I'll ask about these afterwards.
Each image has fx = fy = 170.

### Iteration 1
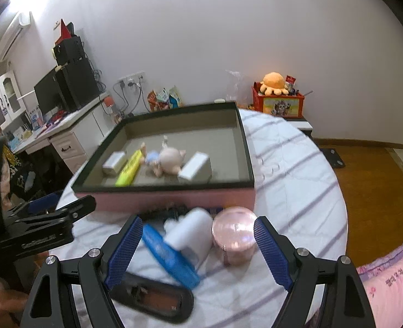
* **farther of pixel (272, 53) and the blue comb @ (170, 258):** pixel (272, 53)
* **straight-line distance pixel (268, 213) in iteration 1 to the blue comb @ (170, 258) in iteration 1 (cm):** 13.2

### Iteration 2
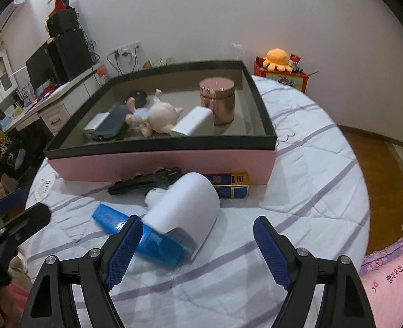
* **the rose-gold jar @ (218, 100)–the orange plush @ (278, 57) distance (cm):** 92.5
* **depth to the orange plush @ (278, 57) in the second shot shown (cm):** 78.6

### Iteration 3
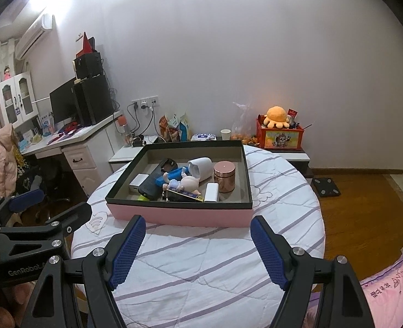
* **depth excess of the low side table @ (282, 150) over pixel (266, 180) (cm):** 73.8
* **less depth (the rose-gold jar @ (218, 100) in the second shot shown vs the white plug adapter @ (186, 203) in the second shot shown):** white plug adapter
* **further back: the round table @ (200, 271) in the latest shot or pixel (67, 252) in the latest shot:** round table @ (200, 271) in the latest shot
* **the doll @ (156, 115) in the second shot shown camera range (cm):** 19.8
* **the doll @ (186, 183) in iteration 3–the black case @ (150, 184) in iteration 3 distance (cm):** 8.5
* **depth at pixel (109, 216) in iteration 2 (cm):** 14.1
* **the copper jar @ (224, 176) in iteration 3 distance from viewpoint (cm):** 33.8
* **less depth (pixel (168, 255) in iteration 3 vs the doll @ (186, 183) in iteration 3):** pixel (168, 255) in iteration 3
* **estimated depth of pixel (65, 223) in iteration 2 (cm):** 14.6
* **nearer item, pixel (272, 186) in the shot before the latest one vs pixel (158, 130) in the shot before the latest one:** pixel (272, 186) in the shot before the latest one
